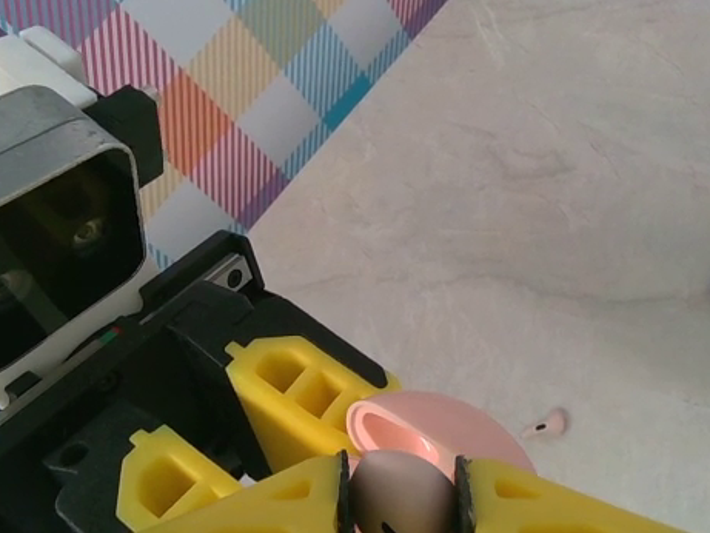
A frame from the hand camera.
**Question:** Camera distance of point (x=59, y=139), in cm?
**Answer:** 10.8 centimetres

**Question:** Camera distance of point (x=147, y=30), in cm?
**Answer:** 64.4 centimetres

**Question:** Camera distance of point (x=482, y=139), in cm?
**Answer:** 59.7 centimetres

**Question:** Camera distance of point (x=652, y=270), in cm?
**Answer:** 42.4 centimetres

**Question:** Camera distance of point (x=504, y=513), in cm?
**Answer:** 6.9 centimetres

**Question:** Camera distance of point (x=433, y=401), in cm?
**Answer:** 12.5 centimetres

